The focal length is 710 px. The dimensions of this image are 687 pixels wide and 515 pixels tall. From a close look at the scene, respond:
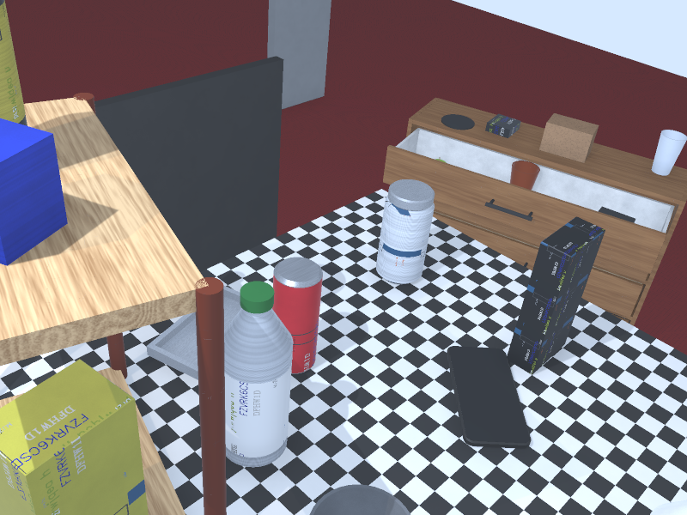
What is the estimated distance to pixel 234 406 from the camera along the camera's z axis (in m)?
0.669

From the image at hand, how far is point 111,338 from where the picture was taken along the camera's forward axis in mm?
756

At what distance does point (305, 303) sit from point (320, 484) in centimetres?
18.5

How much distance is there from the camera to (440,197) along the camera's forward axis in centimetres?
195.1

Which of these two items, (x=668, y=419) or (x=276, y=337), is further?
(x=668, y=419)

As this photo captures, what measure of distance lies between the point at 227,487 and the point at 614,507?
0.383 meters

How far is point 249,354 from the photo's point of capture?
63.4 cm

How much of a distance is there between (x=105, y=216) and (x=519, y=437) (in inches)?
20.00

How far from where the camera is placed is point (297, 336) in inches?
30.99

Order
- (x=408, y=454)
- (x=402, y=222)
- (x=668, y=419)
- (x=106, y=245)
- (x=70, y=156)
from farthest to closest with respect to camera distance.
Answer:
(x=402, y=222) > (x=668, y=419) > (x=408, y=454) > (x=70, y=156) > (x=106, y=245)

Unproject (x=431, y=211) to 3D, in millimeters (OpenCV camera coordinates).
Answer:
(114, -60, 926)

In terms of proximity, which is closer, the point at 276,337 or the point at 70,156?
the point at 70,156

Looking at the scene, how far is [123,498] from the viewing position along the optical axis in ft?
1.886

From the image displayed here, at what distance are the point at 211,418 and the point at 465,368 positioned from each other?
445 millimetres

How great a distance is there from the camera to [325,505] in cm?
59.7

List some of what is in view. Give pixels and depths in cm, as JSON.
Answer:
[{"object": "can", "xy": [299, 306], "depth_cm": 76.3}, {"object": "box", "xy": [554, 293], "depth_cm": 79.0}, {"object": "jar", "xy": [404, 231], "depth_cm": 92.7}, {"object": "phone", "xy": [487, 398], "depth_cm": 80.9}]

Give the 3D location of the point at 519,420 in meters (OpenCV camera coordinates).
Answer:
(0.193, 0.179, 0.786)

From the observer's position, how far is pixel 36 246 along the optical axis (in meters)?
0.430
